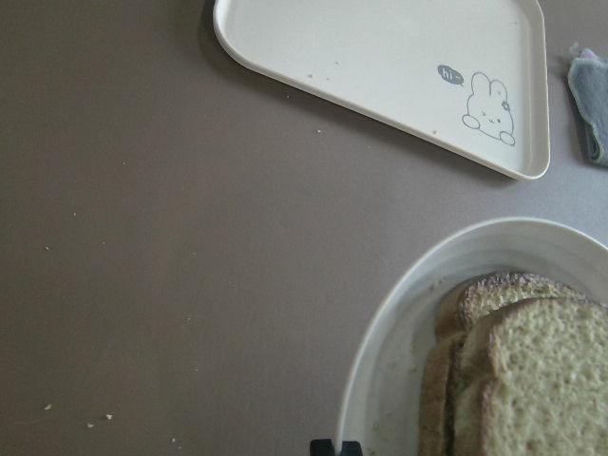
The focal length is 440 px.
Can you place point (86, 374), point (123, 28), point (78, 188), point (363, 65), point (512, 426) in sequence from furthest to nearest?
point (363, 65) > point (123, 28) > point (78, 188) > point (86, 374) > point (512, 426)

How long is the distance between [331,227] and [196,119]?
0.112m

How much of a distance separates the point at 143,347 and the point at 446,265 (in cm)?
16.1

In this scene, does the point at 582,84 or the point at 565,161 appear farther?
the point at 582,84

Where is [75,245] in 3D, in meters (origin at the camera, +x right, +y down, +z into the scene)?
(-0.122, 0.008, 0.235)

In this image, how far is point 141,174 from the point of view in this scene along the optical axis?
25.9 cm

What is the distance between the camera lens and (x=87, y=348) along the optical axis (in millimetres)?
226

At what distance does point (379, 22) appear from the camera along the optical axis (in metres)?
0.366

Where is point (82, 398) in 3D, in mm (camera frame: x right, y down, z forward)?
(-111, 84, 219)

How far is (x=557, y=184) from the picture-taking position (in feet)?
1.336

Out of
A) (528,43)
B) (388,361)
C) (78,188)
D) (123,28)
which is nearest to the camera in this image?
(388,361)

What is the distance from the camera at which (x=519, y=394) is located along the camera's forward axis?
16.0 centimetres

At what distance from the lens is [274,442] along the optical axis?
250 millimetres

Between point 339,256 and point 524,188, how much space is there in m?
0.200

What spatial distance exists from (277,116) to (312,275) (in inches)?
4.41

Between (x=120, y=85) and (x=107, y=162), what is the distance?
51 millimetres

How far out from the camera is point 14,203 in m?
0.229

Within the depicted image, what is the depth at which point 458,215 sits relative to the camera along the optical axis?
0.349m

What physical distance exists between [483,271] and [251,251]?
5.27 inches

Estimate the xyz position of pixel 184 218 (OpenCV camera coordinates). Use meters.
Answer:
(-0.071, -0.007, 0.262)

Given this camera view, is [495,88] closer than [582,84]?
Yes

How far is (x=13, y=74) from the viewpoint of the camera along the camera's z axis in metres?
0.245

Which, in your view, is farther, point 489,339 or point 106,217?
point 106,217
